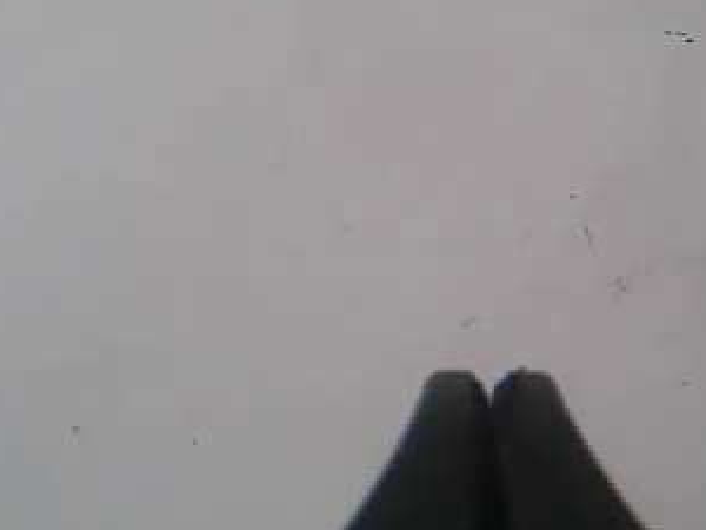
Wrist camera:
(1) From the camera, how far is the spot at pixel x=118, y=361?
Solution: 11.8 inches
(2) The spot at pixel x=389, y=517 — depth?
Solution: 3.5 inches
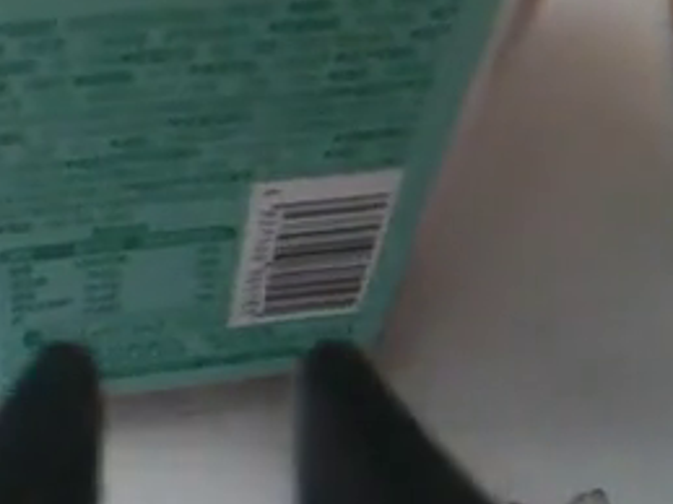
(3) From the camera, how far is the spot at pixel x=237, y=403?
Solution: 9.1 inches
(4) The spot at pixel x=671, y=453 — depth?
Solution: 9.4 inches
